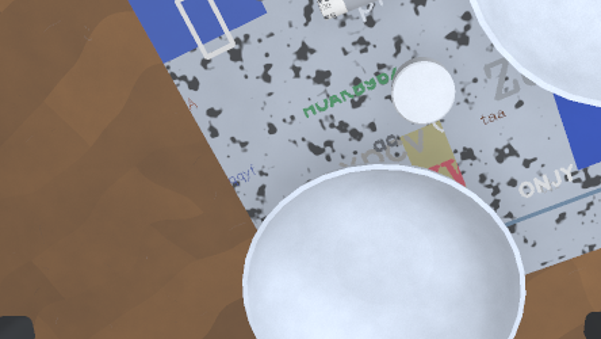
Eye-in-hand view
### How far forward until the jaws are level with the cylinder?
0.248m

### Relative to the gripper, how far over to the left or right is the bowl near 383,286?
right 0.022m

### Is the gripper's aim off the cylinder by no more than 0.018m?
nope

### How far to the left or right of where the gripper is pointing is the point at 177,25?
left 0.103m

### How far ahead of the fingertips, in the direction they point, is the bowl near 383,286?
0.274m

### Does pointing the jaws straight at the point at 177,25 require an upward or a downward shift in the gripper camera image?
up

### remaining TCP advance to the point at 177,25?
0.271m

